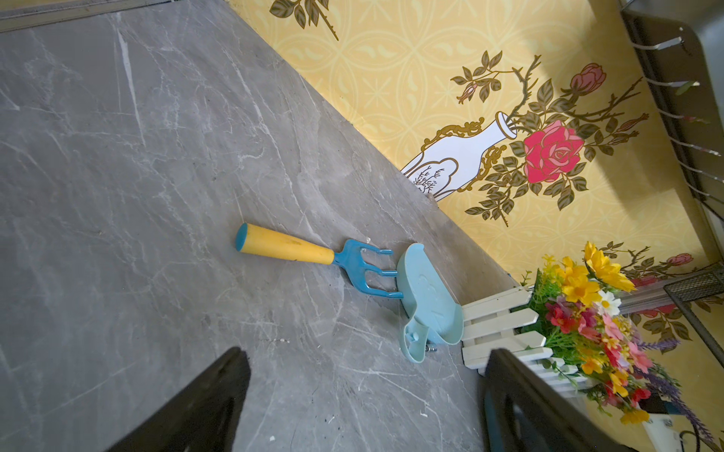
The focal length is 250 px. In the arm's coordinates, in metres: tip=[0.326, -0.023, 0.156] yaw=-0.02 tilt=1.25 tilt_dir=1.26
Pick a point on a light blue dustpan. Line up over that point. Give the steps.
Light blue dustpan: pixel (433, 311)
Going straight down, the gripper lands at: (231, 398)
Gap right in the picture: about 0.269 m
Gap up in the picture: about 0.120 m
Picture right, in the arm's axes = (cos(yaw), sin(yaw)) = (cos(-0.02), sin(-0.02)) = (1.000, -0.020)
Picture up, in the arm's axes = (-sin(yaw), cos(yaw)) = (0.020, 1.000)
Move = gap right * picture right + gap up * picture up = 0.269 * (1.000, -0.020) + 0.120 * (0.020, 1.000) = (0.271, 0.115) m
Goal = tip + move = (0.326, -0.023) + (0.271, 0.115) = (0.597, 0.092) m
Distance to move = sqrt(0.271^2 + 0.115^2) = 0.294 m
Already lined up (within 0.02 m)? 0.294 >= 0.02, so no
